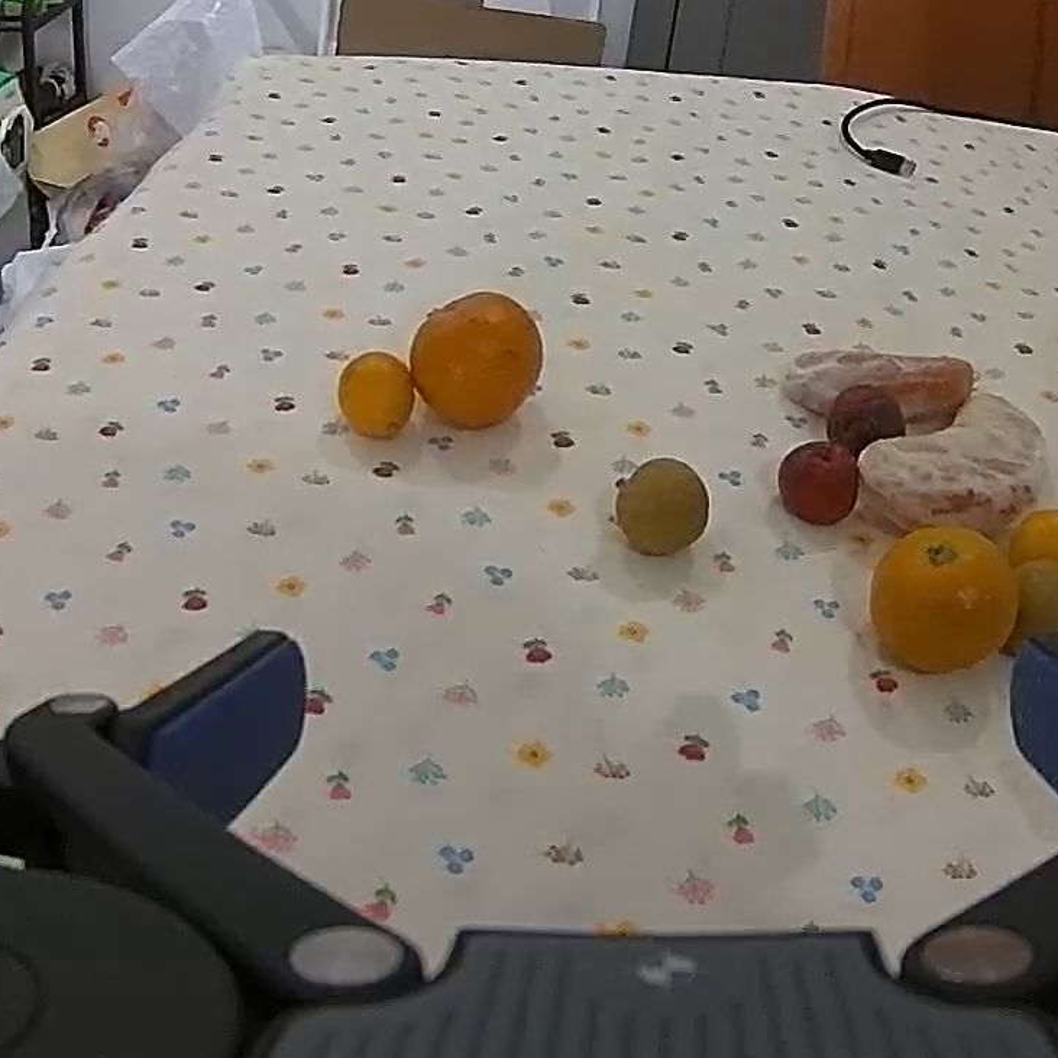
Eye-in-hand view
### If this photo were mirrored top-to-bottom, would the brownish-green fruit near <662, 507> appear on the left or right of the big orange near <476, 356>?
Right

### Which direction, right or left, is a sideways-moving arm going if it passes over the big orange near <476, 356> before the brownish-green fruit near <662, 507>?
Right

